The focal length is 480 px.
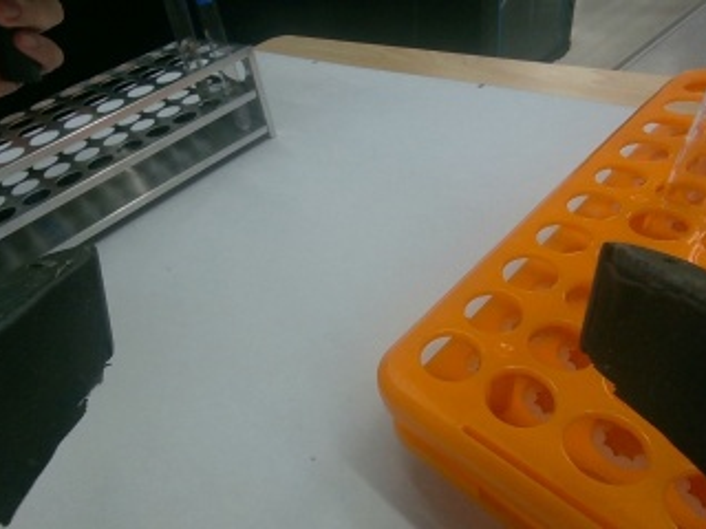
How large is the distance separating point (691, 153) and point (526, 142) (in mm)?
149

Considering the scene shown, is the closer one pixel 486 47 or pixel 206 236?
pixel 206 236

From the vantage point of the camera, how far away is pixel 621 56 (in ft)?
6.58

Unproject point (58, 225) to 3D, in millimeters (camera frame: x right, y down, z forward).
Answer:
(-192, -25, 295)

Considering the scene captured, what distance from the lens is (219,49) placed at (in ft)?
1.14

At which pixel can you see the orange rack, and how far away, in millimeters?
(552,364), 144 millimeters

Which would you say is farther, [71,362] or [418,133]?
[418,133]

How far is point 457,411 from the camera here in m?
0.14

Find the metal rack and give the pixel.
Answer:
[87,144]

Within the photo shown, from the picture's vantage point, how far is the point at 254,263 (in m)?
0.27

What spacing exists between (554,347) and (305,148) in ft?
0.87

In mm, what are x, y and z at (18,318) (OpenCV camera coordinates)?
(-44, 7, 59)

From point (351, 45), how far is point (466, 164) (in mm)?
355

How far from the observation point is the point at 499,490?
0.417ft

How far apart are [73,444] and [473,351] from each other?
17.5 centimetres

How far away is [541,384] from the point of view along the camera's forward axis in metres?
0.14

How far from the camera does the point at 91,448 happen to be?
0.20 m

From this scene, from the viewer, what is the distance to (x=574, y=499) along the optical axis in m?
0.12

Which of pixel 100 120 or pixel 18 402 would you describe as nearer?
pixel 18 402
